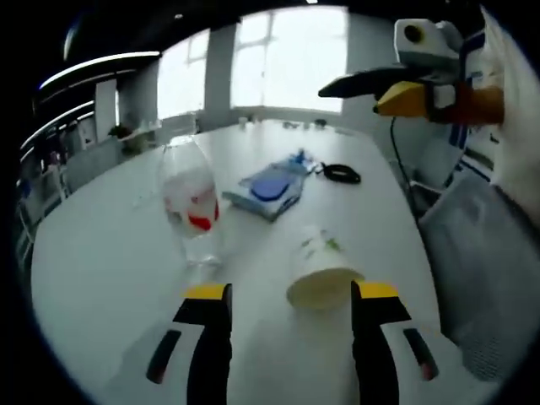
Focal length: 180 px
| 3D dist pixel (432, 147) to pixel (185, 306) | 177.8 cm |
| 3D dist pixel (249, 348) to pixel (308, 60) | 274.8 cm |
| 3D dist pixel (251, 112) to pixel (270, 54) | 100.9 cm |
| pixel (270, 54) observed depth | 189.7 cm |
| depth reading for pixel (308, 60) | 181.3 cm |
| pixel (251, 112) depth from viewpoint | 247.6 cm |
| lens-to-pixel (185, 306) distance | 7.3 cm |
